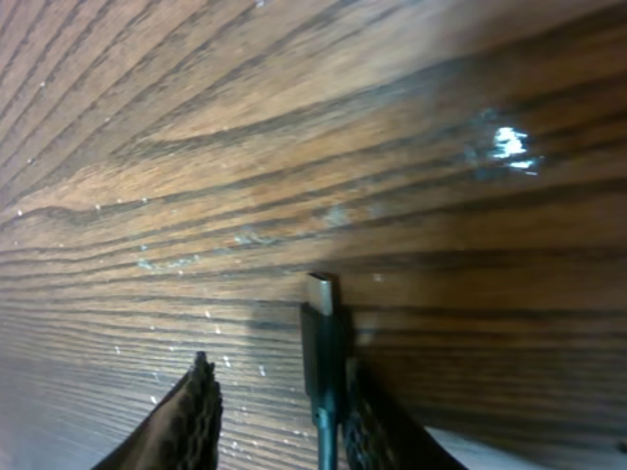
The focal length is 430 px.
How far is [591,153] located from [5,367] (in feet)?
0.965

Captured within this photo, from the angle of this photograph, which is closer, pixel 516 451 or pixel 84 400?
pixel 516 451

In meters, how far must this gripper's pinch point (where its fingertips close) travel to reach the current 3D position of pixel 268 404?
0.027

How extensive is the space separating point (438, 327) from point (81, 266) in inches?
4.88

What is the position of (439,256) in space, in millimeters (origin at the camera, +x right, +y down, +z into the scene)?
(22, 4, 76)

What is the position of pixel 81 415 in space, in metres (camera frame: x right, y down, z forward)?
(-0.112, 0.088, 0.199)

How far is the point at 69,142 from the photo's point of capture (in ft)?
0.403

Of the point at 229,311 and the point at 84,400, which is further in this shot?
the point at 84,400

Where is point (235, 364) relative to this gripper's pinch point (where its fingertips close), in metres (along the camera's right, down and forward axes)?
(-0.017, 0.002, 0.024)

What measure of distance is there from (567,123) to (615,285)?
2.5 centimetres

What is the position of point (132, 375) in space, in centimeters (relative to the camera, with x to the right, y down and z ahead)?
(-6.8, 5.2, 15.5)

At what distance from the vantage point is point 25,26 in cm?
11.4

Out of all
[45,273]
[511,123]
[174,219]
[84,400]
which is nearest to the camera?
[511,123]

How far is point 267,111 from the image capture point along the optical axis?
84mm

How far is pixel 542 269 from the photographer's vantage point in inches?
2.69

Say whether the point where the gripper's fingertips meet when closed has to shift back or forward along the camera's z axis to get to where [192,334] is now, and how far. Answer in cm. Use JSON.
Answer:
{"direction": "forward", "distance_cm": 3.0}

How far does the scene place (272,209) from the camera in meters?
0.092

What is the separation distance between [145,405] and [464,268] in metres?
0.136

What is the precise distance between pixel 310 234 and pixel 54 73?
0.292 ft

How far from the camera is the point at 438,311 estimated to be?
3.15 inches

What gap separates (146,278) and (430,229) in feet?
0.292

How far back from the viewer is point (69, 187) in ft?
0.431

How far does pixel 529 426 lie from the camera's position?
7.9cm

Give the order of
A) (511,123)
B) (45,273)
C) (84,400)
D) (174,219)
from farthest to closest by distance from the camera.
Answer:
(84,400), (45,273), (174,219), (511,123)

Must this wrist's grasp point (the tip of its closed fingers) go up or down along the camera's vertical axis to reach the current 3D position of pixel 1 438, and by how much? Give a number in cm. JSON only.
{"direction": "down", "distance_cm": 11.8}

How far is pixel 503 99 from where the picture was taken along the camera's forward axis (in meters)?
0.062

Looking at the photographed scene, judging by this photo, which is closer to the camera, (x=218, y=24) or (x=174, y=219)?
(x=218, y=24)
